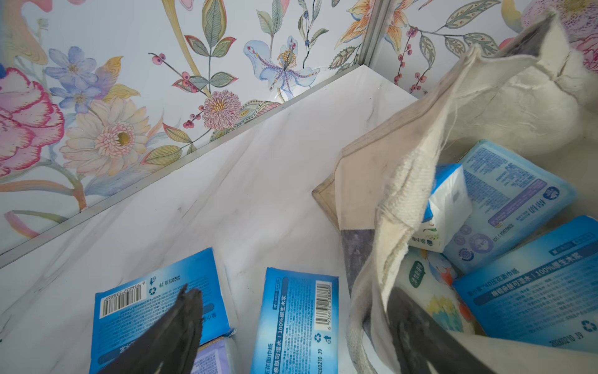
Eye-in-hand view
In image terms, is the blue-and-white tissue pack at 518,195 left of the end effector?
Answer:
No.
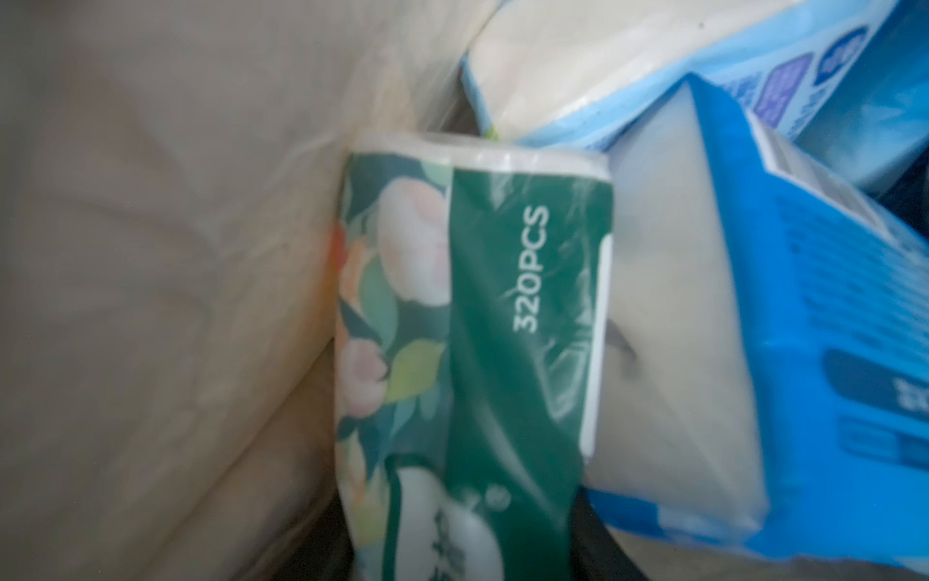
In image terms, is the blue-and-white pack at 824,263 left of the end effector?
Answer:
No.
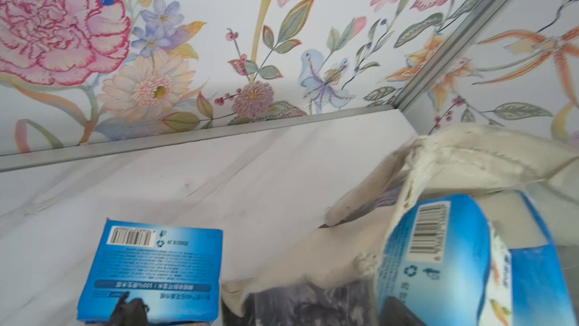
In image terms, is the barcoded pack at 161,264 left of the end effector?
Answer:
Yes.
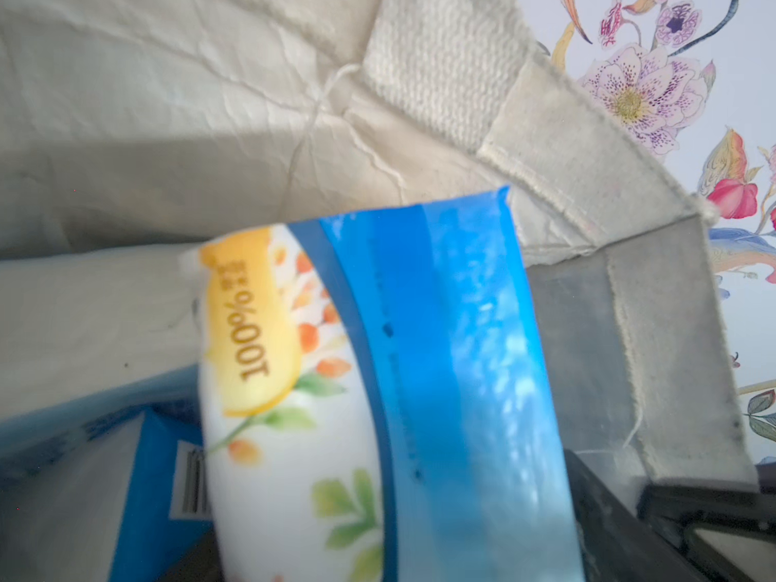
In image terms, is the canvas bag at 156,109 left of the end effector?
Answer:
Yes.
